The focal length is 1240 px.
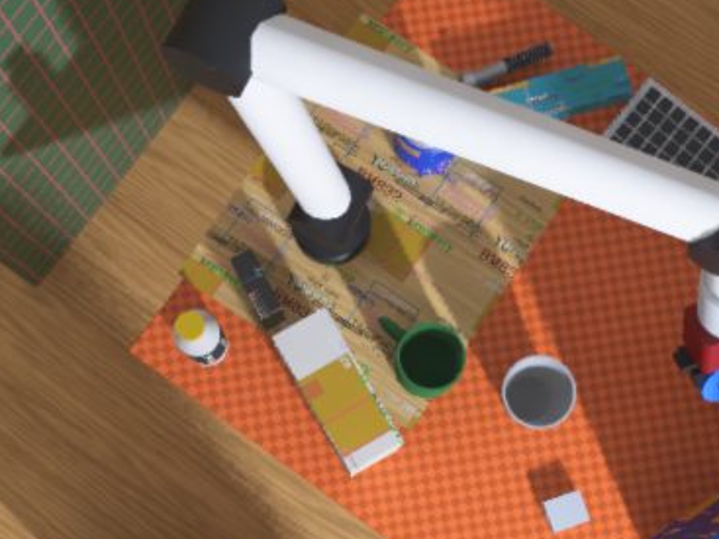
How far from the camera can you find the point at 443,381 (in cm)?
143.5

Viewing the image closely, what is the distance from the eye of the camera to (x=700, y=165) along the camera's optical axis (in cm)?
147.2

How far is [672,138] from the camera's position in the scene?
1478mm

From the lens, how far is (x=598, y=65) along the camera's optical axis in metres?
1.471

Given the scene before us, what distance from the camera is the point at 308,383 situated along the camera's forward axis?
48.30 inches

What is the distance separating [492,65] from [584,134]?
0.509m

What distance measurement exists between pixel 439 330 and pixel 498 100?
0.452m

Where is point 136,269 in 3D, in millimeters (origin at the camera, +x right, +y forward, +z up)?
(-379, 2121, -1)

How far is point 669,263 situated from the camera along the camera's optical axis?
146.7 cm

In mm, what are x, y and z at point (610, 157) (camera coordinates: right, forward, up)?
(199, 988, 89)

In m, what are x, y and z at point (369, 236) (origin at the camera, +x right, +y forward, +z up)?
(0.011, 1.450, 0.039)

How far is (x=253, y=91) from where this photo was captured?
1.016 metres

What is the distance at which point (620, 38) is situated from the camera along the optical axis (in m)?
2.205

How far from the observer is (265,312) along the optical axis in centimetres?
137.2
